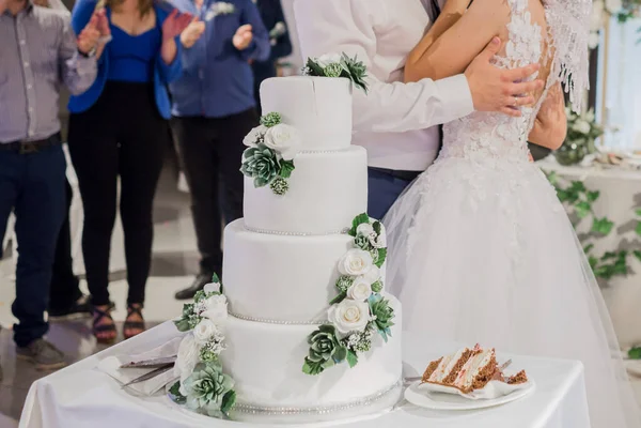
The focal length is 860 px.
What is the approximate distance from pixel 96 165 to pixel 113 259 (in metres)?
1.98

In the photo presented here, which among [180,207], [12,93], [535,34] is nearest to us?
[535,34]

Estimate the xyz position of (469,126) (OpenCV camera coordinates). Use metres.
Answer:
(0.39, -0.23, 2.22)

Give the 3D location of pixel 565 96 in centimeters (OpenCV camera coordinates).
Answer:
(123, -59, 429)

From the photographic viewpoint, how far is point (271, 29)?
538 cm

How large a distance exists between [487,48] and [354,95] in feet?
1.19

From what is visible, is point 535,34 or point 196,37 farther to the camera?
point 196,37

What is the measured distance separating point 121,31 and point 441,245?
7.10ft

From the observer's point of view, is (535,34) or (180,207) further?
(180,207)

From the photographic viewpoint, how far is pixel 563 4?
223 centimetres

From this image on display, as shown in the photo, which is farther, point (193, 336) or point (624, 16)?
point (624, 16)

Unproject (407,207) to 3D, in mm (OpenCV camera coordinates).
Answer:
(225, -18, 2215)

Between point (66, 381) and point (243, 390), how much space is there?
1.22ft

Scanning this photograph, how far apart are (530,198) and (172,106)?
9.30 ft

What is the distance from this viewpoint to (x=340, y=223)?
1558 millimetres

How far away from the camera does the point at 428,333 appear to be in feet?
6.82

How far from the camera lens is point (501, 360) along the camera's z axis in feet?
5.66

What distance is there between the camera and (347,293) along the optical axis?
58.5 inches

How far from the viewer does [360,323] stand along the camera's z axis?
1.46 meters

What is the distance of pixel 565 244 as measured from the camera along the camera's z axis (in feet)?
7.26

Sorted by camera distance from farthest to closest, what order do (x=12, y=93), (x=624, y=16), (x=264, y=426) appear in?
1. (x=624, y=16)
2. (x=12, y=93)
3. (x=264, y=426)

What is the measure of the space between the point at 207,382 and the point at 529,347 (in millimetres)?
944

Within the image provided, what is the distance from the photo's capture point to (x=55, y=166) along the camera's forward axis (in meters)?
3.52
